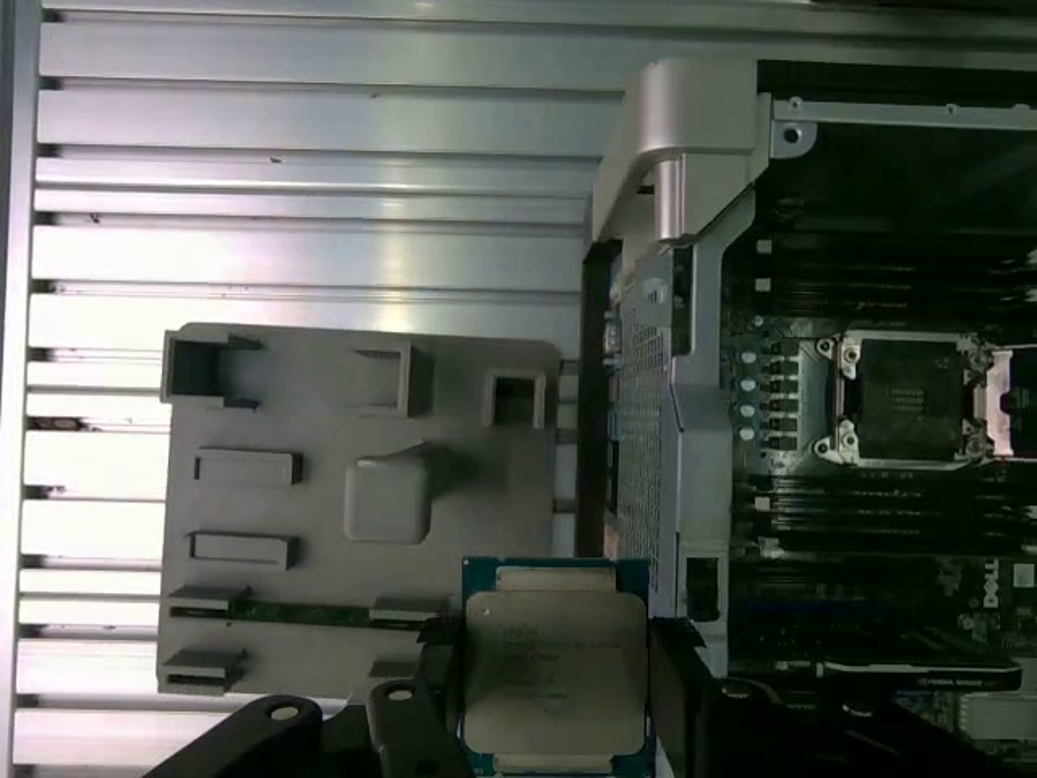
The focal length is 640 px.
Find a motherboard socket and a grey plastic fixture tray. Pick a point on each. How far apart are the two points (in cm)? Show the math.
Motherboard socket: pixel (908, 397), depth ≈ 34.9 cm
Grey plastic fixture tray: pixel (326, 537), depth ≈ 36.0 cm
Difference across the image ≈ 33.2 cm
Depth difference = 36.0 − 34.9 = 1.1 cm
Total distance = √(difference across the image² + depth difference²) = √(33.2² + 1.1²) = 33.2 cm
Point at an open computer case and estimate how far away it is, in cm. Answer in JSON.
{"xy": [697, 324], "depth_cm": 21.5}
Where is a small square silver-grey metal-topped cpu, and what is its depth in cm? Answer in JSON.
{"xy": [554, 650], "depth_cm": 14.5}
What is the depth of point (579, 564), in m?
0.153
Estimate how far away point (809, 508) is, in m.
0.349
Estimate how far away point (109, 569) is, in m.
0.366
